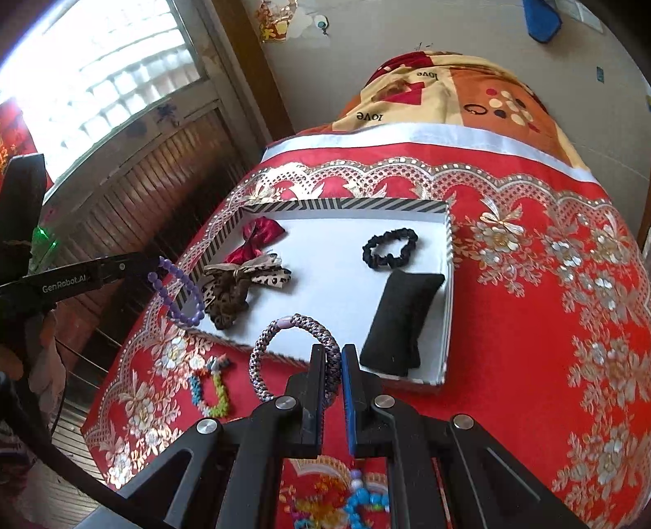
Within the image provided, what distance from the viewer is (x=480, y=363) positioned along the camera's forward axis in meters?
0.186

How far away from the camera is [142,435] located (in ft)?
0.687

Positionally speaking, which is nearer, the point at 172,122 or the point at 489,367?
the point at 489,367

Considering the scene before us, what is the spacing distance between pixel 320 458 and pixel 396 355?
111mm

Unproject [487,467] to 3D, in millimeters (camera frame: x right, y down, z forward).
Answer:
(47, 56, 43)

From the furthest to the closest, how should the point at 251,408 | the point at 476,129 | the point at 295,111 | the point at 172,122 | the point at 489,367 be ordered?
1. the point at 295,111
2. the point at 172,122
3. the point at 476,129
4. the point at 251,408
5. the point at 489,367

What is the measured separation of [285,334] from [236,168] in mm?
612

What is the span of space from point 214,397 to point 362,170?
1.277ft

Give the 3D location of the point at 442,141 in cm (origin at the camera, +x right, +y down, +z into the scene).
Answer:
(19.3, -21.0, 35.8)

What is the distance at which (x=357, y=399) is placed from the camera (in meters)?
0.076

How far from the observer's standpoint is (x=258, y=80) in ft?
2.087

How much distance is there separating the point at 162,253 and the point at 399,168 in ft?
1.766

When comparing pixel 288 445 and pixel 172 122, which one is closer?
pixel 288 445

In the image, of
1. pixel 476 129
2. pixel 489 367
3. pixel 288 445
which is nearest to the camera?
pixel 288 445

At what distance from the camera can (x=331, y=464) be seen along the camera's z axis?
6.40 inches

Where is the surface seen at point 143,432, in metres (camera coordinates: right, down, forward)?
(-0.243, 0.212, 0.213)

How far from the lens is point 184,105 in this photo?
47.4 cm

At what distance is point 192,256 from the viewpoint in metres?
0.427

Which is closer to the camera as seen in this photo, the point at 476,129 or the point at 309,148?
the point at 476,129

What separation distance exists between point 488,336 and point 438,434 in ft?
0.612

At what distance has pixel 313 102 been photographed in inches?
28.14

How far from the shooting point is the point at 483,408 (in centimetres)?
15.8

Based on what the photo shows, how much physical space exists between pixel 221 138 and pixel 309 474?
2.498 feet
